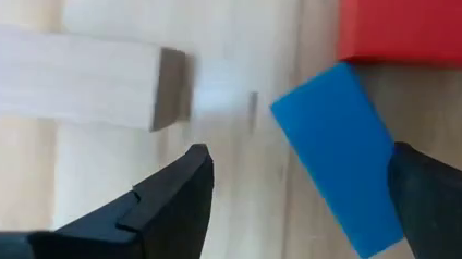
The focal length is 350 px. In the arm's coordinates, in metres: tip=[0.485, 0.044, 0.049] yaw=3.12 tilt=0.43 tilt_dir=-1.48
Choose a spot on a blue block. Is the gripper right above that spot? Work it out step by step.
Blue block: at (325, 114)
Going straight down, the gripper lands at: (299, 162)
Offset right in the image ≈ 0.008 m
Offset up in the image ≈ 0.015 m
Image right, in the arm's axes = (cos(yaw), sin(yaw)) = (cos(3.12), sin(3.12)) = (-1.000, 0.022)
Image up, in the arm's axes = (-sin(yaw), cos(yaw)) = (-0.022, -1.000)
Move = offset right × image right + offset up × image up = 0.008 × (-1.000, 0.022) + 0.015 × (-0.022, -1.000) = (-0.008, -0.015) m
New position = tip + move = (0.485, 0.044) + (-0.008, -0.015) = (0.477, 0.029) m
Distance to move = √((-0.008)² + (-0.015)²) = 0.017 m
Lined up (within 0.02 m)? 0.017 < 0.02, so yes
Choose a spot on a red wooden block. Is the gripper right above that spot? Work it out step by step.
Red wooden block: at (439, 17)
Going straight down, the gripper lands at: (299, 162)
Offset right in the image ≈ 0.045 m
Offset up in the image ≈ 0.046 m
Image right, in the arm's axes = (cos(yaw), sin(yaw)) = (cos(3.12), sin(3.12)) = (-1.000, 0.022)
Image up, in the arm's axes = (-sin(yaw), cos(yaw)) = (-0.022, -1.000)
Move = offset right × image right + offset up × image up = 0.045 × (-1.000, 0.022) + 0.046 × (-0.022, -1.000) = (-0.046, -0.045) m
New position = tip + move = (0.485, 0.044) + (-0.046, -0.045) = (0.439, -0.001) m
Distance to move = √((-0.046)² + (-0.045)²) = 0.064 m
Lined up (within 0.02 m)? 0.064 ≥ 0.02, so no
